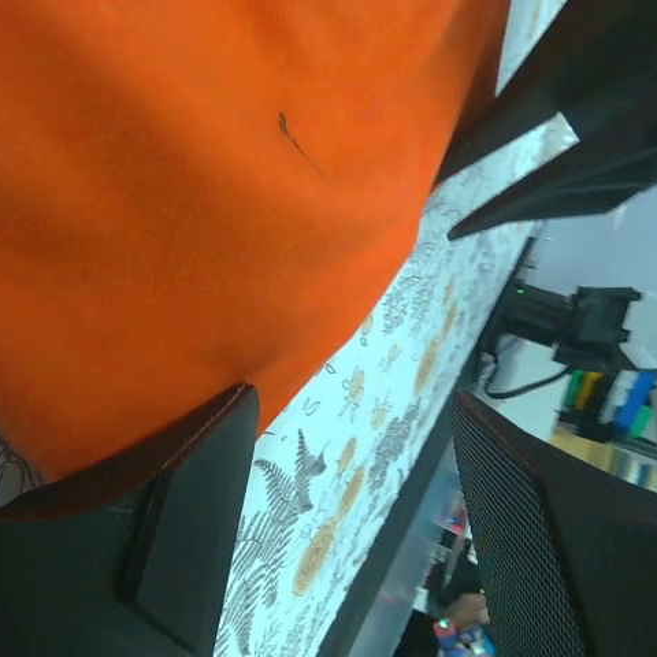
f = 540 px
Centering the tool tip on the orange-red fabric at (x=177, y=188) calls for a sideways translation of 28 millimeters left.
